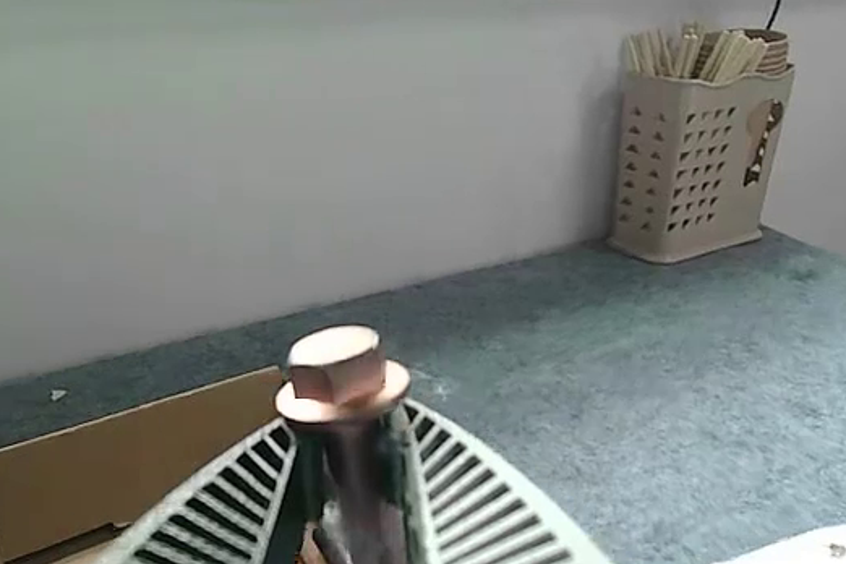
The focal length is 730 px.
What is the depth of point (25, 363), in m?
0.476
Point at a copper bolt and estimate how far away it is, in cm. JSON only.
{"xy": [358, 487], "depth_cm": 11.3}
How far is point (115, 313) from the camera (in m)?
0.487
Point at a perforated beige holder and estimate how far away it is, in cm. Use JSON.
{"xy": [697, 146], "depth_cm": 56.8}
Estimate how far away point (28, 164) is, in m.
0.426
